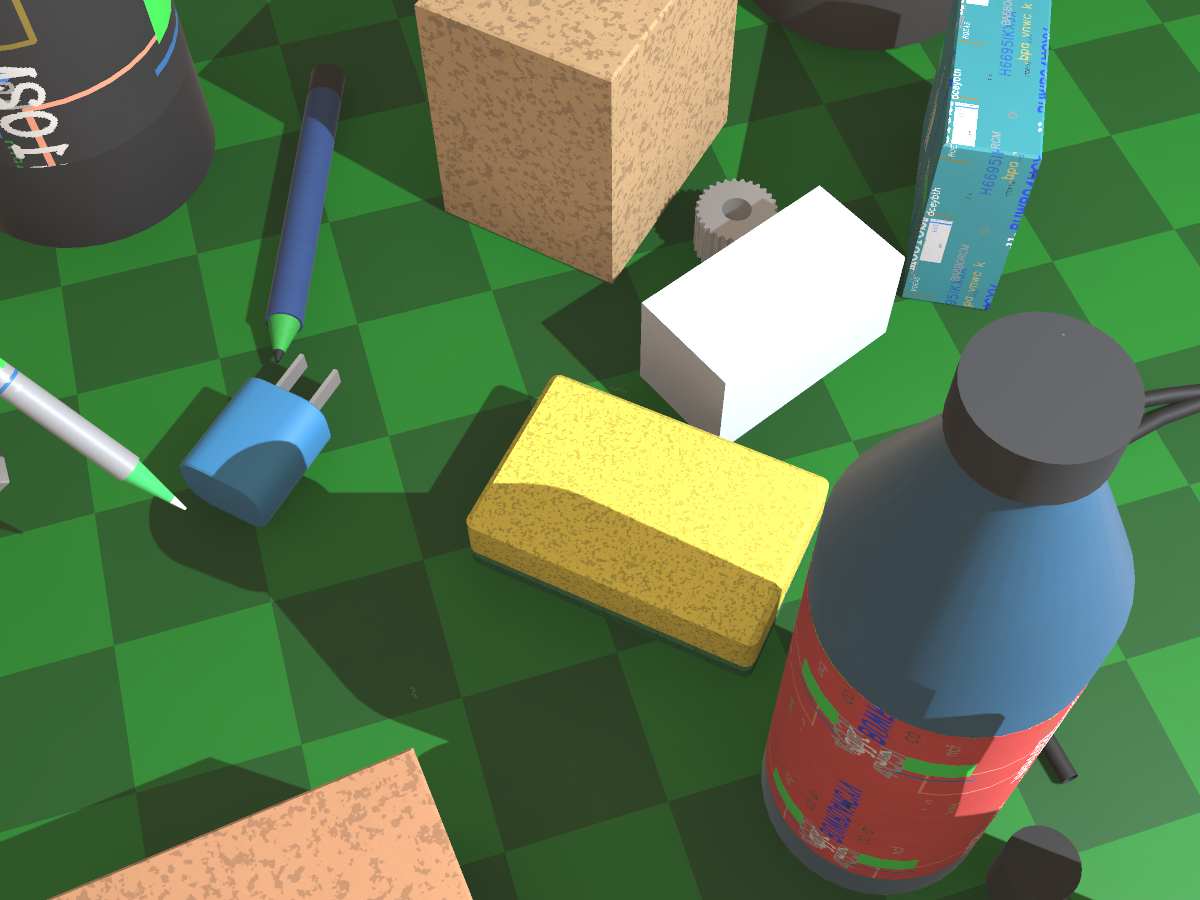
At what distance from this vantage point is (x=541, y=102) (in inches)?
17.16

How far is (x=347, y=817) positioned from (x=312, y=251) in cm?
22.5

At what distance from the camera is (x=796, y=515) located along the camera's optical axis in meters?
0.416

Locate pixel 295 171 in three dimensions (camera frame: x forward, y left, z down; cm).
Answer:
(50.6, 10.6, -9.7)

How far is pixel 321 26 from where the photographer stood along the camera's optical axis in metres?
0.559

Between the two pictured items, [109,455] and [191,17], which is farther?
[191,17]

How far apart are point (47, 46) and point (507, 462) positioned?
18.4cm

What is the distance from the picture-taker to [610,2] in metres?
0.429

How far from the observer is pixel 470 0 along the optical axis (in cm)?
43.0

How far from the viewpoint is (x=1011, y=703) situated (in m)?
0.271

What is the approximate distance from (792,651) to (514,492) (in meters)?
0.119

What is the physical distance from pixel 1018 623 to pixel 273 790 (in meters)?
0.225

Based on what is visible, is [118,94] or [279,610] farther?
[118,94]

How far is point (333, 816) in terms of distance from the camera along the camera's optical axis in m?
0.327

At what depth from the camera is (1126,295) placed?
0.487m

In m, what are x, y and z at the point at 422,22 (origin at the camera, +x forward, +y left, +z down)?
(0.435, 0.053, -0.128)

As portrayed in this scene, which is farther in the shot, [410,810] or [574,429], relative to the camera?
[574,429]
